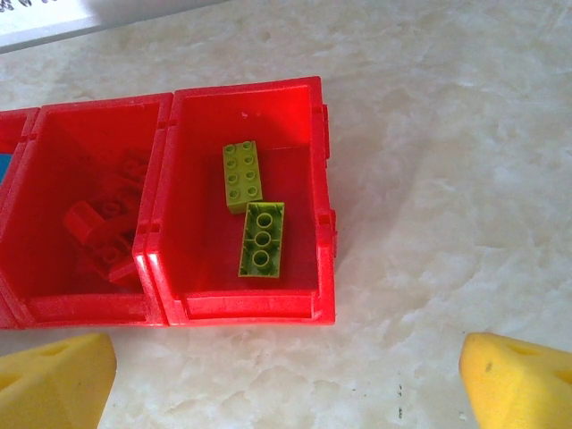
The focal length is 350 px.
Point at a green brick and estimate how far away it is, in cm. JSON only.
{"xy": [264, 216], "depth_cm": 28.8}
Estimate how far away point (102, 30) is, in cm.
46.3
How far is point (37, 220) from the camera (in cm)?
27.7
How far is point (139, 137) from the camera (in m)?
0.32
